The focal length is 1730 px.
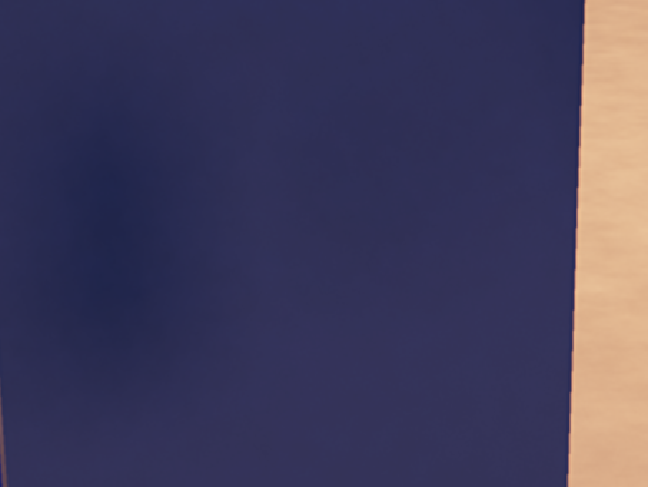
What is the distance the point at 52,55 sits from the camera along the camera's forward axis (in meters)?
0.661

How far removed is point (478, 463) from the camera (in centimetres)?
79.3

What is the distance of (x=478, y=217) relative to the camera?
757mm

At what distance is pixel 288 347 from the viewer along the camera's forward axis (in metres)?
0.736

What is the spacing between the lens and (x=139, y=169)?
2.255 ft

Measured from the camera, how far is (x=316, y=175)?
720mm

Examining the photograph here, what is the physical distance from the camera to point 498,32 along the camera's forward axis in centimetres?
73.6

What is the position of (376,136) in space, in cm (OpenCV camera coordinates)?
(2.2, -4.5, 72.6)

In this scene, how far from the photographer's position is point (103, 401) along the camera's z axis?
70.8 cm

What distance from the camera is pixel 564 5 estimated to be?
29.35 inches
